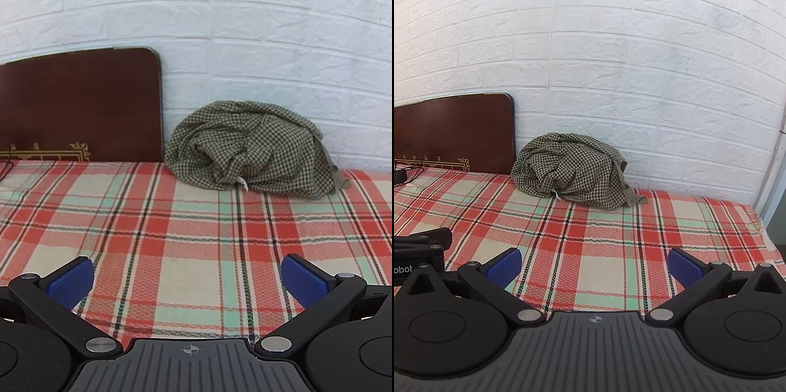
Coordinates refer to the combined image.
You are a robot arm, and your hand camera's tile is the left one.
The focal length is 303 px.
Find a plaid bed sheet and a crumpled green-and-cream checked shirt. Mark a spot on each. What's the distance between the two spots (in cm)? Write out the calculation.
Plaid bed sheet: pixel (137, 219), depth ≈ 47.2 cm
Crumpled green-and-cream checked shirt: pixel (251, 152), depth ≈ 47.9 cm
Difference in the image plane ≈ 21.1 cm
Depth difference = 47.9 − 47.2 = 0.7 cm
Total distance = √(difference in the image plane² + depth difference²) = √(21.1² + 0.7²) = 21.1 cm
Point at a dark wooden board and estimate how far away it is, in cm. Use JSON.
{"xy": [45, 108], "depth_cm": 59.9}
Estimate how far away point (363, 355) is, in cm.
5.1
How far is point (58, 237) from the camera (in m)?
0.438
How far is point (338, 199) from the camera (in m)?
0.491
